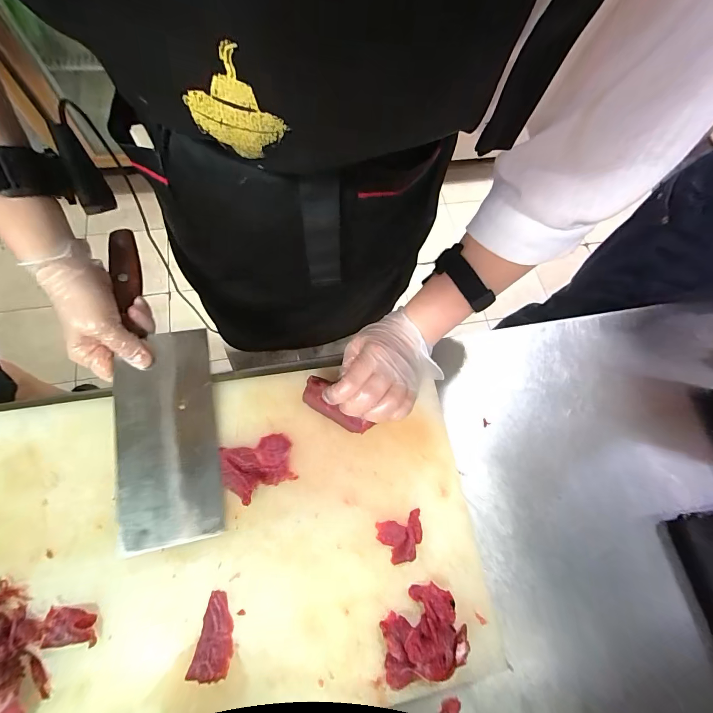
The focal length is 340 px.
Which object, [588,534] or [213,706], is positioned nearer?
[213,706]

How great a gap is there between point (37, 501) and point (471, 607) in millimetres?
404

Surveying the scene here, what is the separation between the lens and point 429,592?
1.004 ft

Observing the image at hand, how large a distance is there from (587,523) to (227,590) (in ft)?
1.27

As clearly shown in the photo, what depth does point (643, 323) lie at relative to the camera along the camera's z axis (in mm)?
497

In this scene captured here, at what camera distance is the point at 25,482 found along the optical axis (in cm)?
31.4

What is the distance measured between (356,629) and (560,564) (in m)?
0.24

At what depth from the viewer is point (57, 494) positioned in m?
0.31

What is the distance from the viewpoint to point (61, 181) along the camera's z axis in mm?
301

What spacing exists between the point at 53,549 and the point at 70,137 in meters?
0.36

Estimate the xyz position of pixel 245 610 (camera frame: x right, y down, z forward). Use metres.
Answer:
(-0.096, 0.219, 0.297)

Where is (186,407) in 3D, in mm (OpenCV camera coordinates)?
(-169, 50, 341)

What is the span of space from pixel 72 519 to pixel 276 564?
186mm

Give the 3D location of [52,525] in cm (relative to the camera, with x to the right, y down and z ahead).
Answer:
(-26.9, 15.0, 30.4)

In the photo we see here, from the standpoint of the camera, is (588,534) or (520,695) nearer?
(520,695)

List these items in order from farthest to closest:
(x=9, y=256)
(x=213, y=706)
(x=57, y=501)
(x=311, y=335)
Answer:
(x=9, y=256) → (x=311, y=335) → (x=57, y=501) → (x=213, y=706)

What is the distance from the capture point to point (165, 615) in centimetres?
29.0

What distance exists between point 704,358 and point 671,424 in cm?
11.6

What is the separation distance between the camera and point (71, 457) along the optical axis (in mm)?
324

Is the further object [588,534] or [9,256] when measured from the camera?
[9,256]

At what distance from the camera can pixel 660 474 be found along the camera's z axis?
411 mm

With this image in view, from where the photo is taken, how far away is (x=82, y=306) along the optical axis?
31.0 centimetres

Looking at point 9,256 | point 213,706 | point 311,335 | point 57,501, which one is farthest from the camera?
point 9,256
